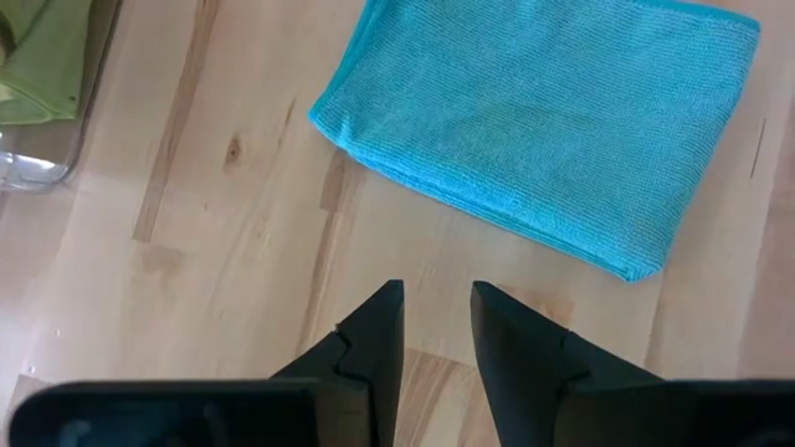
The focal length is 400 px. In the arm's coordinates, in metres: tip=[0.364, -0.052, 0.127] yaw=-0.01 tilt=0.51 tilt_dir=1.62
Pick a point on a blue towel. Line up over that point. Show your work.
Blue towel: at (539, 109)
Going straight down, the gripper lands at: (427, 294)
Offset right in the image: about 0.063 m
Offset up in the image: about 0.101 m
Image right, in the arm's axes = (cos(yaw), sin(yaw)) = (cos(-0.01), sin(-0.01)) = (1.000, -0.010)
Image up, in the arm's axes = (-sin(yaw), cos(yaw)) = (0.010, 1.000)
Move = offset right * image right + offset up * image up = 0.063 * (1.000, -0.010) + 0.101 * (0.010, 1.000) = (0.064, 0.100) m
Target = tip + move = (0.364, -0.052) + (0.064, 0.100) = (0.428, 0.048) m
Distance to move = sqrt(0.064^2 + 0.100^2) = 0.119 m
Lined up to begin with (within 0.02 m)? 0.119 >= 0.02, so no
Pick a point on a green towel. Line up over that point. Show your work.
Green towel: at (45, 24)
Going straight down, the gripper lands at: (427, 294)
Offset right in the image: about -0.207 m
Offset up in the image: about 0.147 m
Image right, in the arm's axes = (cos(yaw), sin(yaw)) = (cos(-0.01), sin(-0.01)) = (1.000, -0.010)
Image up, in the arm's axes = (-sin(yaw), cos(yaw)) = (0.010, 1.000)
Move = offset right * image right + offset up * image up = -0.207 * (1.000, -0.010) + 0.147 * (0.010, 1.000) = (-0.206, 0.149) m
Target = tip + move = (0.364, -0.052) + (-0.206, 0.149) = (0.158, 0.097) m
Distance to move = sqrt((-0.206)^2 + 0.149^2) = 0.254 m
Lined up to begin with (within 0.02 m)? 0.254 >= 0.02, so no
